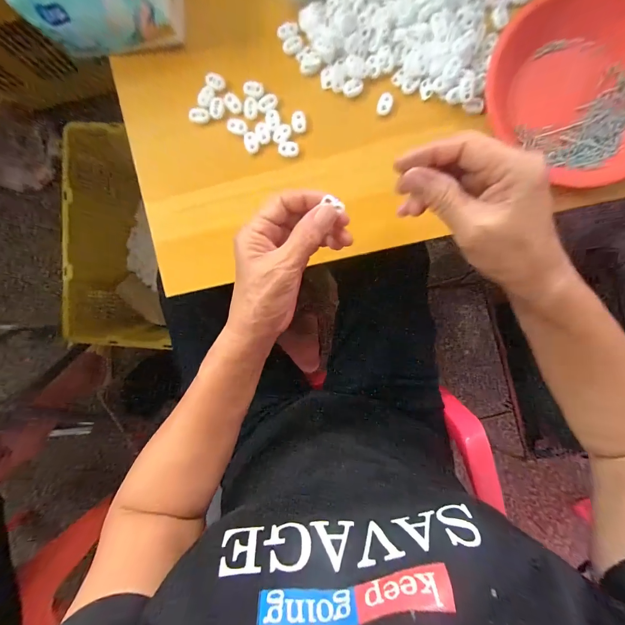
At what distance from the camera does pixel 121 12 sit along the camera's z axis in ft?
0.934

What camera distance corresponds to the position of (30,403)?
1.931ft

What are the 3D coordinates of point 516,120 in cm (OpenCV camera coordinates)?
(22.1, -20.9, 31.2)

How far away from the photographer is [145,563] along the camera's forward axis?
224 mm

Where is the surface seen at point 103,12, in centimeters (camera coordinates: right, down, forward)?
(-20.5, -29.5, 28.3)

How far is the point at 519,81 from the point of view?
1.015 ft

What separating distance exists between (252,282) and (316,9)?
31.3 cm

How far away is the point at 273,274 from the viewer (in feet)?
0.724

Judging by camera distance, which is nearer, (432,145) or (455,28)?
(432,145)

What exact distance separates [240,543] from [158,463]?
0.121 m

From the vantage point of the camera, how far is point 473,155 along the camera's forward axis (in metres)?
0.186

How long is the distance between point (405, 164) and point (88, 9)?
0.349m

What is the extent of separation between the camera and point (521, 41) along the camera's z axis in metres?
0.300

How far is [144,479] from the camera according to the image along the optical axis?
0.264 meters

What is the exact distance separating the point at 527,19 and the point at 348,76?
0.184 meters

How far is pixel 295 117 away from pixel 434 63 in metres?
0.156

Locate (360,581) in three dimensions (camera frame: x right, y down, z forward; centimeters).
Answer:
(2.9, 16.3, 17.4)

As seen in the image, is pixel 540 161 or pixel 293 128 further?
pixel 293 128

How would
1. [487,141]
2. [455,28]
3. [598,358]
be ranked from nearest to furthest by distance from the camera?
[487,141]
[598,358]
[455,28]

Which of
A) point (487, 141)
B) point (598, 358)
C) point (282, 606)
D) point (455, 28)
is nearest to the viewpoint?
point (282, 606)

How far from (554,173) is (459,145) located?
0.701ft

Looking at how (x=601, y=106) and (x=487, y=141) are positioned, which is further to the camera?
(x=601, y=106)

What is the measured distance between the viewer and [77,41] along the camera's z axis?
0.306 metres
